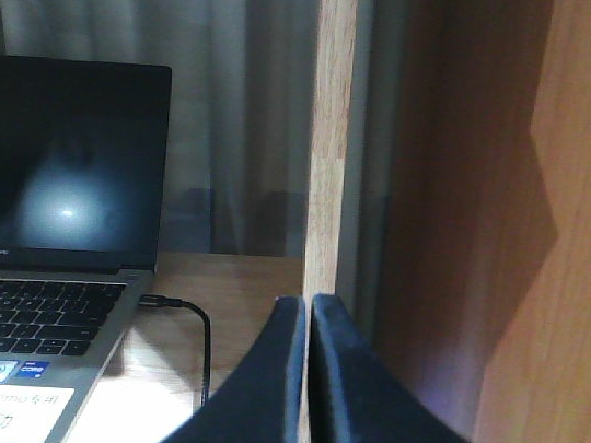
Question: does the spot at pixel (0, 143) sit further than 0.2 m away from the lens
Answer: Yes.

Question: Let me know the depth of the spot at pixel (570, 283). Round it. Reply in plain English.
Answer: It's about 0.32 m away.

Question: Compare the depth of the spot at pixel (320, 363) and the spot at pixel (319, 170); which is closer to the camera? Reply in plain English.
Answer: The spot at pixel (320, 363), I think.

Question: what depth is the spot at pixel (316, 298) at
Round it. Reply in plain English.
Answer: Its depth is about 0.12 m.

